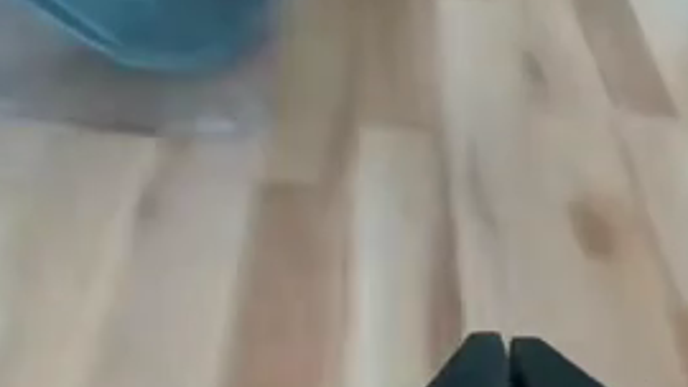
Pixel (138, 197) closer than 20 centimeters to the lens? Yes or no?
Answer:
No.
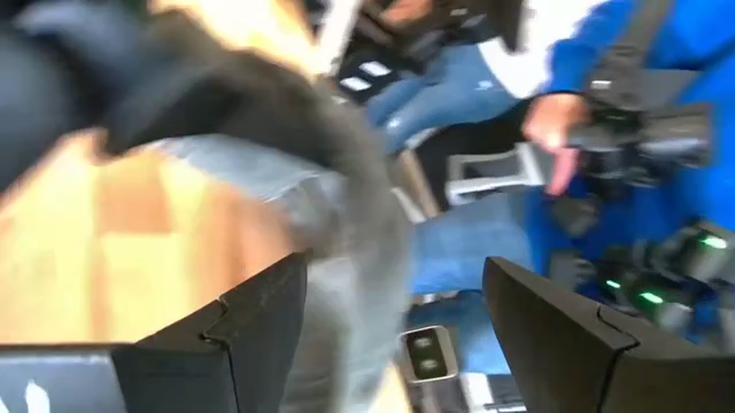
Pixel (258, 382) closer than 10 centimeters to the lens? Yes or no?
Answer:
Yes.
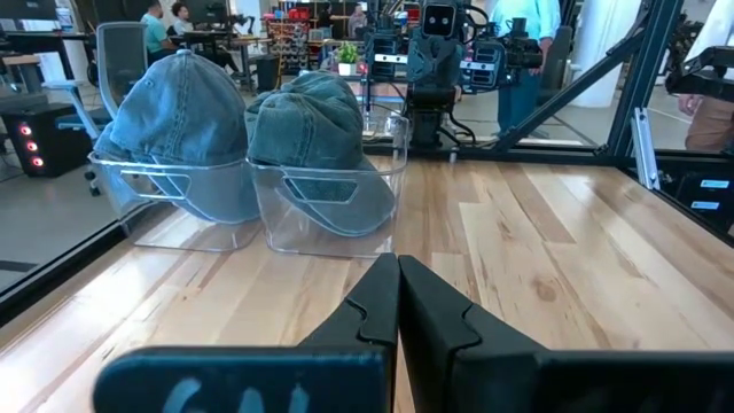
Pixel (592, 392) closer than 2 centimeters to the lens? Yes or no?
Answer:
No.
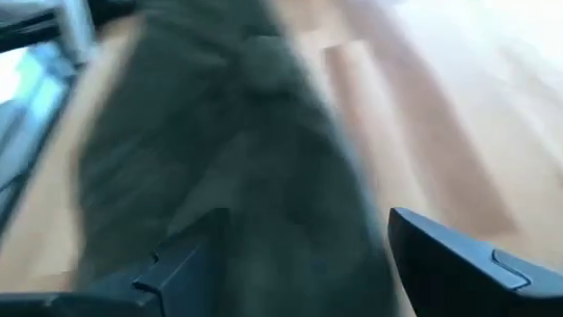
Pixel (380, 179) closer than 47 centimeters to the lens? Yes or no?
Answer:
Yes.
